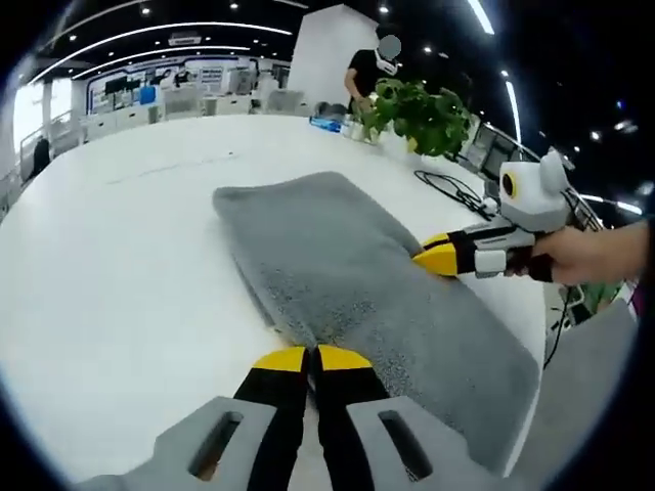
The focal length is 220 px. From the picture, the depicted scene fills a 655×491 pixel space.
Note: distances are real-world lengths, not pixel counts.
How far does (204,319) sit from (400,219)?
27.3 centimetres

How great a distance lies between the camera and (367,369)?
0.081 metres

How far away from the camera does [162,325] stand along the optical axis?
10.9cm

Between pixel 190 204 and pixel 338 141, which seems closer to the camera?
pixel 190 204

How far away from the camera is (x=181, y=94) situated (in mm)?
1562

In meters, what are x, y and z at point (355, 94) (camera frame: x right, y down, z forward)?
(0.238, -1.044, 1.188)

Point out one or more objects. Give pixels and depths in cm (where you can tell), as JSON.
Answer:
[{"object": "grey towel", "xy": [348, 266], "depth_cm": 16.9}, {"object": "potted plant", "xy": [420, 102], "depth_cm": 46.5}, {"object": "white counter", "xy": [113, 256]}, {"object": "black cable", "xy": [450, 189]}, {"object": "person", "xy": [368, 72], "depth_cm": 112.5}]

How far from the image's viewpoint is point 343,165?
1.403ft

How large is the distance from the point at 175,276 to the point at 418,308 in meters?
0.187

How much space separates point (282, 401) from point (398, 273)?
141 millimetres

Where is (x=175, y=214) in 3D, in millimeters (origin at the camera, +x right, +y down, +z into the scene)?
(-157, -37, 195)

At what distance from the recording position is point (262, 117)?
771mm

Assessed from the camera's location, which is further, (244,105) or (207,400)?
(244,105)

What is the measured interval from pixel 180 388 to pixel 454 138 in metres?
0.730

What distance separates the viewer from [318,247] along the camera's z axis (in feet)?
0.584

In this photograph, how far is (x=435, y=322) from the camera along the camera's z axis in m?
0.138

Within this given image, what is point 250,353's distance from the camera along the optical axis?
116 millimetres

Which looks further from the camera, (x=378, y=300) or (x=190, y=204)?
(x=190, y=204)
